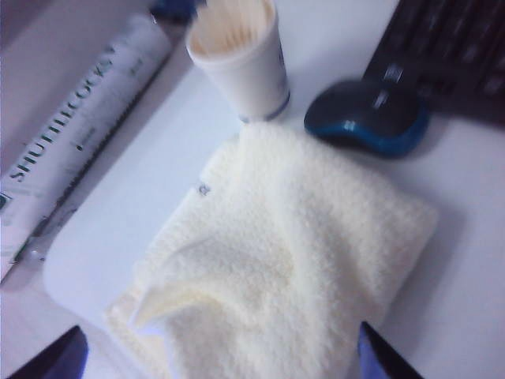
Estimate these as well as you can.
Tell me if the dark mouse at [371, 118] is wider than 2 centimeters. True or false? true
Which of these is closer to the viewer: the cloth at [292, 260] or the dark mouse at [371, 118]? the cloth
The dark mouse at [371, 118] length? 9.0 centimeters
